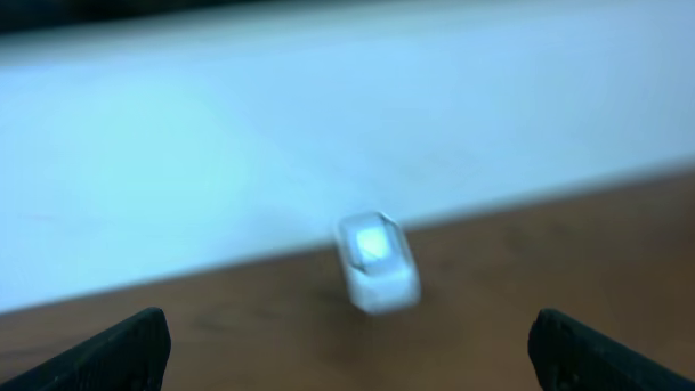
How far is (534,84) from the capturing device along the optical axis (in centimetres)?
54.6

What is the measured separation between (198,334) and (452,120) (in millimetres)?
490

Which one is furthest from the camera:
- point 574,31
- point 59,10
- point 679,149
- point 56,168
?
point 679,149

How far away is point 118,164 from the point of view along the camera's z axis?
0.463 metres

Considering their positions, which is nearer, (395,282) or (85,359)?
(85,359)

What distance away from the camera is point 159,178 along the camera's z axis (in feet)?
1.608

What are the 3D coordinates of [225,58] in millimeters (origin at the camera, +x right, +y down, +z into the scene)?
(-139, -155, 421)

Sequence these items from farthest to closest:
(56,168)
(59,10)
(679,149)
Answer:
(679,149)
(56,168)
(59,10)

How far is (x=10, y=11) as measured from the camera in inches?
15.03

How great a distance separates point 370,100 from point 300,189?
0.554ft

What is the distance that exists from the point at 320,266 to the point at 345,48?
34.4cm

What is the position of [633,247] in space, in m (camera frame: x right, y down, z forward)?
(0.474, 0.087, 0.605)

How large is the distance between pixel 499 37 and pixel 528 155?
0.235 metres

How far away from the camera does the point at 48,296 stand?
22.87 inches

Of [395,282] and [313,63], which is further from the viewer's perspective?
[395,282]

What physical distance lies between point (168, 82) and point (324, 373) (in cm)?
40.9

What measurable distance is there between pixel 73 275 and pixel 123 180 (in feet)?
0.693

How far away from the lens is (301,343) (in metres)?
0.519

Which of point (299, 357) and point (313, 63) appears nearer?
point (313, 63)

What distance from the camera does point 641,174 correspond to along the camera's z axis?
2.417ft

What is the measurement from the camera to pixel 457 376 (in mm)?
472

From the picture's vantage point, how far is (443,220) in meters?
0.677

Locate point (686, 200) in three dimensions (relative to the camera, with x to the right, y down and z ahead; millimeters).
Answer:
(629, 8, 679)
